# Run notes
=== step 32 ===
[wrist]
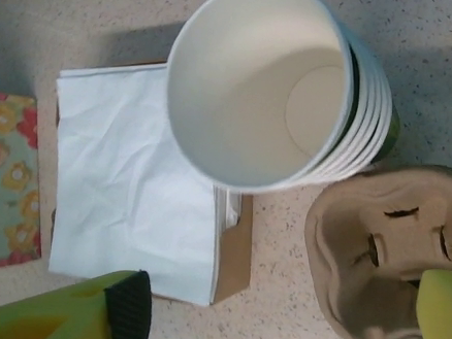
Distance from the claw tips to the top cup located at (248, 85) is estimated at 149 mm.
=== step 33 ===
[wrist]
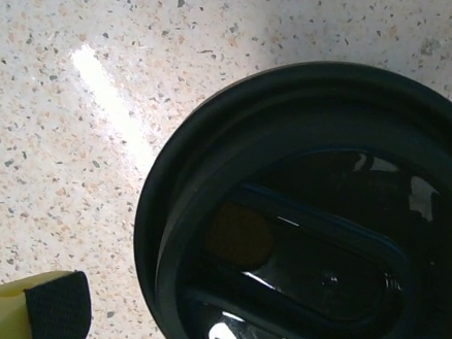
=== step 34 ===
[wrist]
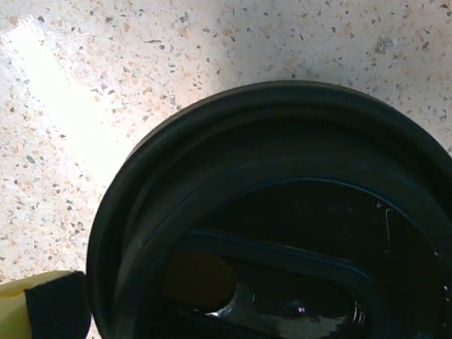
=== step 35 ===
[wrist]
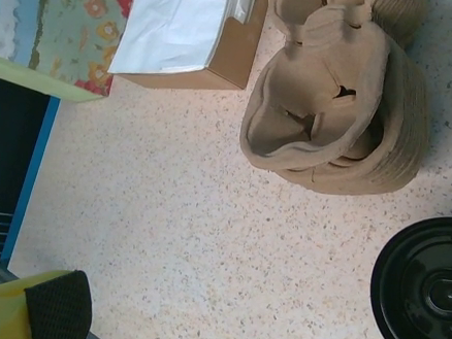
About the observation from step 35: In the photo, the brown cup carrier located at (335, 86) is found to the right of the gripper.
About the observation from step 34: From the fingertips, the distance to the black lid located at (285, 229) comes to 26 mm.
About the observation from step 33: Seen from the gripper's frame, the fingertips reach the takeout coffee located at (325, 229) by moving 8 mm right, 23 mm up and 7 mm back.
